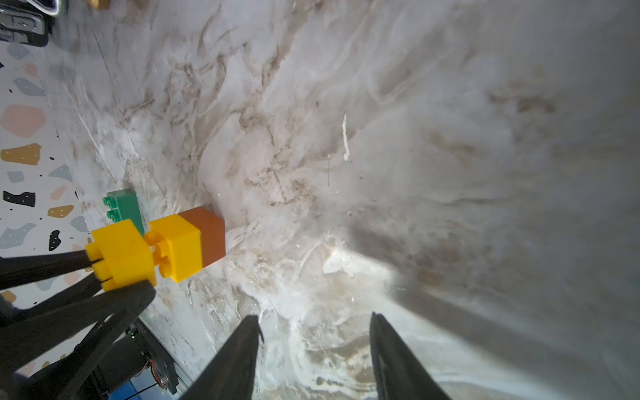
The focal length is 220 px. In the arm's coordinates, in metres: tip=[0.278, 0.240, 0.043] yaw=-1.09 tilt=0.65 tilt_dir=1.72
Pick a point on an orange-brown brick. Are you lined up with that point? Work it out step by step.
Orange-brown brick: pixel (207, 235)
Going straight down, the gripper lands at: (349, 289)
Offset right in the image ≈ -0.105 m
Offset up in the image ≈ 0.008 m
Image right, in the arm's axes = (cos(yaw), sin(yaw)) = (cos(-1.09), sin(-1.09)) = (0.462, -0.887)
Image up, in the arm's axes = (-sin(yaw), cos(yaw)) = (0.887, 0.462)
Move = offset right · image right + offset up · image up = -0.105 · (0.462, -0.887) + 0.008 · (0.887, 0.462) = (-0.041, 0.097) m
New position = tip + move = (0.278, 0.240) + (-0.041, 0.097) = (0.237, 0.337) m
Length of the move = √((-0.041)² + 0.097²) = 0.105 m
Lined up (within 0.02 m)? 0.105 ≥ 0.02, so no
